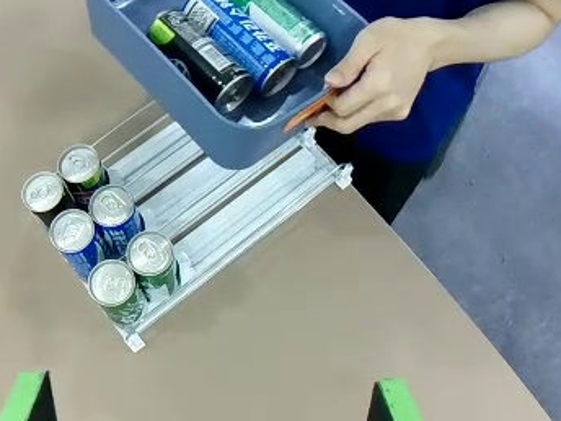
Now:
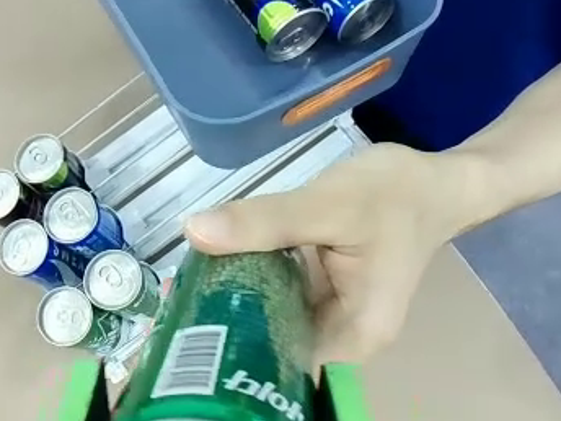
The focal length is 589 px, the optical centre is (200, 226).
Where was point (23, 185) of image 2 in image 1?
[65, 184]
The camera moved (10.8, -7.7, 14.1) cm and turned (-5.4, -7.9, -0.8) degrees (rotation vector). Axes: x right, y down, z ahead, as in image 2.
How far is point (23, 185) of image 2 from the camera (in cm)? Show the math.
Same point in image 1: (65, 184)
Lens distortion: too large to triangulate
Depth ~ 56.6 cm
